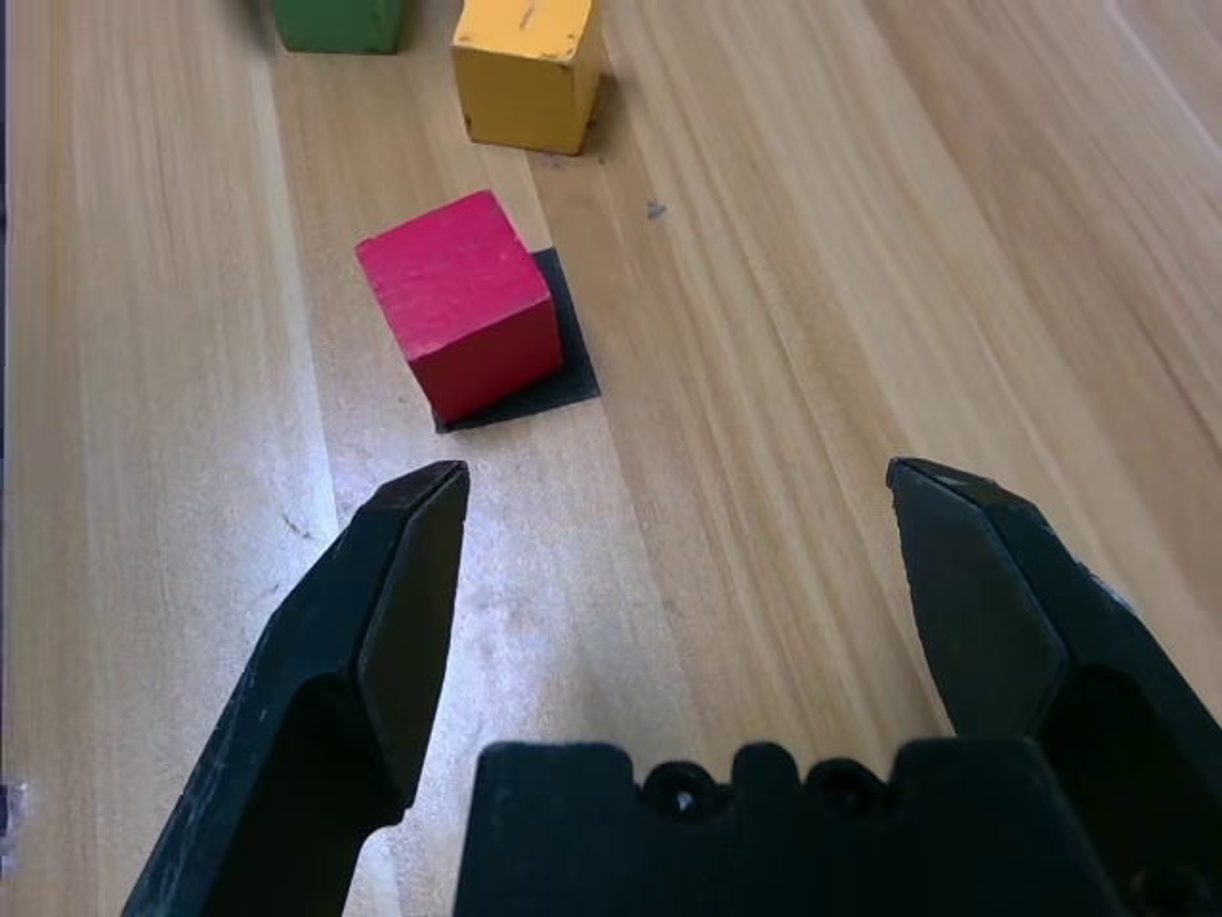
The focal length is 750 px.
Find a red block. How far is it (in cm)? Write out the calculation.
Pixel: (461, 287)
Edge pixels: (424, 214), (510, 393)
Span in pixels = sqrt((510 - 424)**2 + (393 - 214)**2) = 199 px
Real span ~ 5.3 cm
Distance = focal length * real span / span in pixels = 750 * 5.3 / 199 = 20.0 cm
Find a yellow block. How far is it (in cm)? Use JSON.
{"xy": [527, 56], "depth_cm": 21.8}
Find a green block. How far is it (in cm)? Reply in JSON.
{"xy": [354, 29], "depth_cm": 25.9}
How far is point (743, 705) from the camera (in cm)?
18.7
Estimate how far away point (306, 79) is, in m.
0.26
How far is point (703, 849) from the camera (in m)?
0.06
